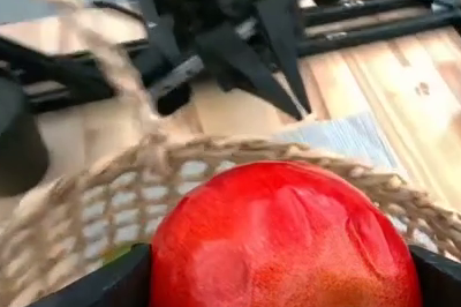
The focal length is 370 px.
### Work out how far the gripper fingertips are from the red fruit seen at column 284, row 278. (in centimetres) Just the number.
2.9

